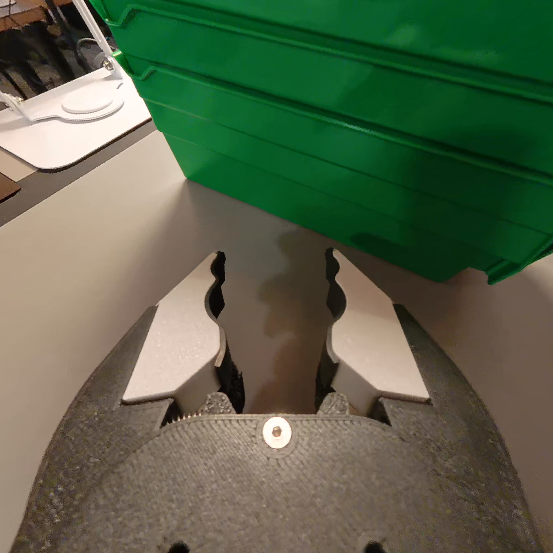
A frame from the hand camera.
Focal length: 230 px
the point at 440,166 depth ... 11.5 centimeters
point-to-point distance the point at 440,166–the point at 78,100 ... 42.6 centimeters
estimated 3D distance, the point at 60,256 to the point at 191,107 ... 16.5 centimeters
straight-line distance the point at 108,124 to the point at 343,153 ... 31.5 centimeters
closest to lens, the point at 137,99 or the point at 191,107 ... The point at 191,107
